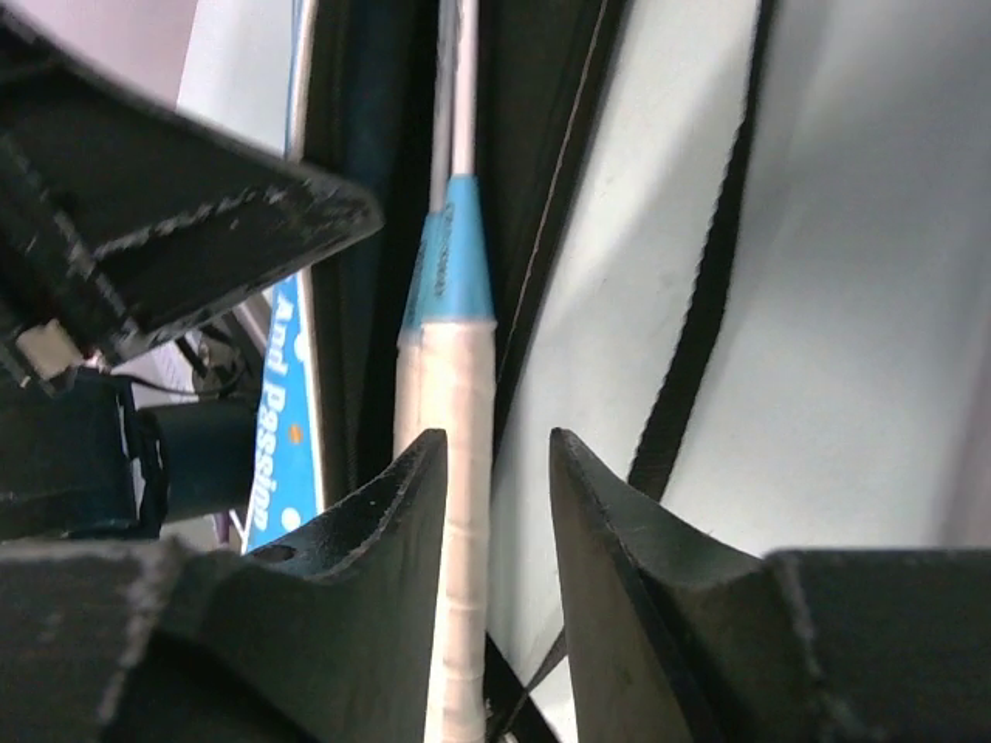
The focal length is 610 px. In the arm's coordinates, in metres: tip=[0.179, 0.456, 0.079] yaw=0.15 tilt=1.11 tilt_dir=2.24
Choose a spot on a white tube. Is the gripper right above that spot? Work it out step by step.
White tube: at (459, 349)
Going straight down, the gripper lands at: (628, 429)
Gap right in the picture ≈ -0.042 m
Gap up in the picture ≈ 0.026 m
Picture right, in the arm's axes = (cos(yaw), sin(yaw)) = (cos(0.15), sin(0.15)) = (0.989, 0.149)
Picture up, in the arm's axes = (-sin(yaw), cos(yaw)) = (-0.149, 0.989)
Move = gap right × picture right + gap up × picture up = -0.042 × (0.989, 0.149) + 0.026 × (-0.149, 0.989) = (-0.045, 0.019) m
Target = tip + move = (0.179, 0.456) + (-0.045, 0.019) = (0.134, 0.475) m
Distance to move = √((-0.045)² + 0.019²) = 0.049 m
Lined up (within 0.02 m)? 0.049 ≥ 0.02, so no
